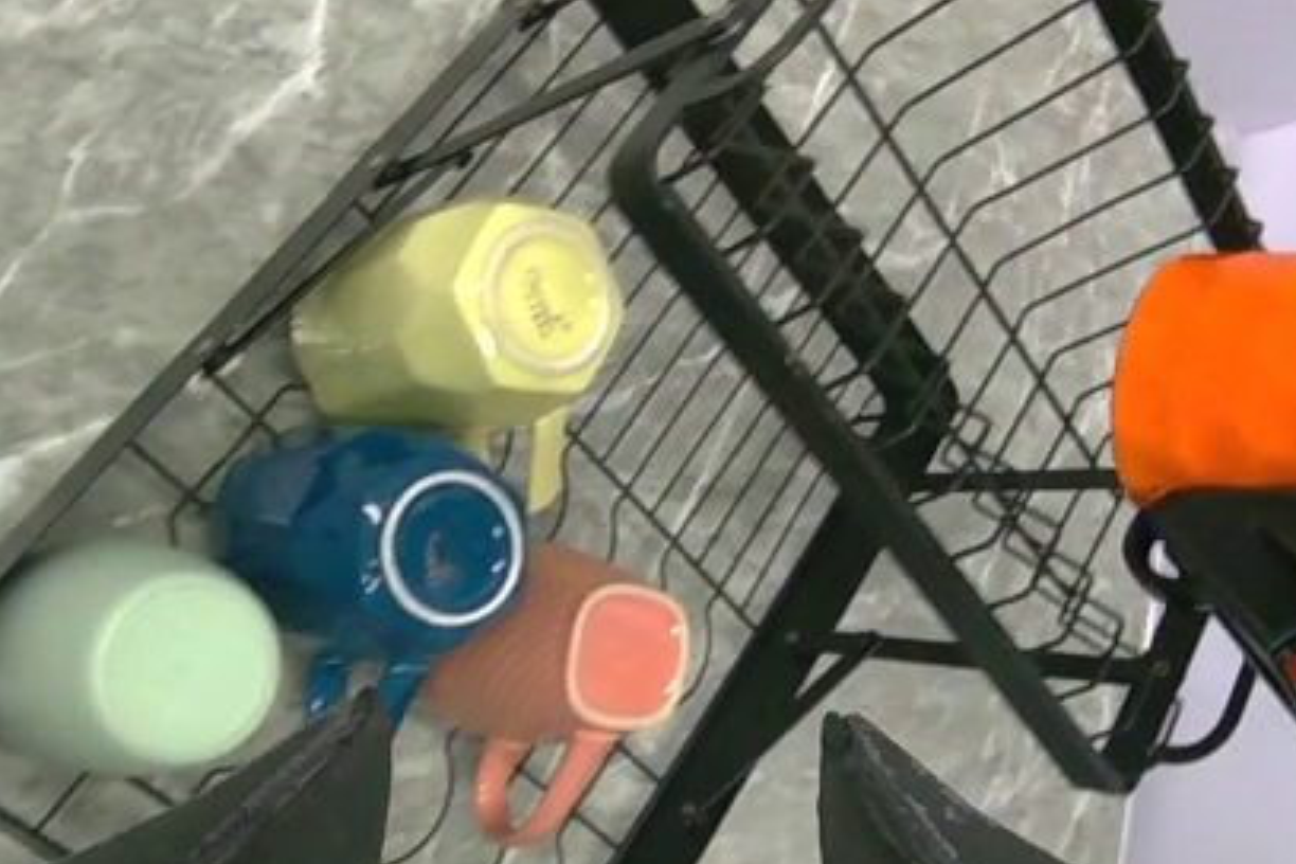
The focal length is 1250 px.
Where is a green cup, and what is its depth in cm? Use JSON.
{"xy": [125, 655], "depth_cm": 32.4}
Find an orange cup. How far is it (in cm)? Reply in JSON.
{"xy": [1269, 370], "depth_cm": 35.7}
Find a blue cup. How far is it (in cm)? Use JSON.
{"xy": [379, 538], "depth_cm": 36.4}
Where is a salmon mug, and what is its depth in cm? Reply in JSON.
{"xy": [582, 665], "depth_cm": 41.6}
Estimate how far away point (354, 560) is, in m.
0.364
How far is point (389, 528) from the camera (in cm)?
36.4
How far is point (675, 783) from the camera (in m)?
0.569
